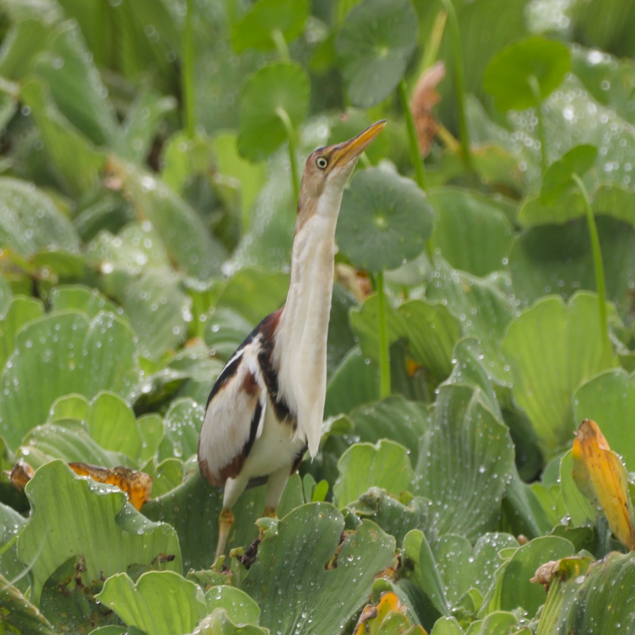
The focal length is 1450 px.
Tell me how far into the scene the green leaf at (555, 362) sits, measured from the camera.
108.5 cm.
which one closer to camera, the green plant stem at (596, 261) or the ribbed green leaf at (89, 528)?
The ribbed green leaf.
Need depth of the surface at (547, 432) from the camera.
109.1 cm.
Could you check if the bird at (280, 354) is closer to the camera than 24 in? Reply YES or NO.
NO.
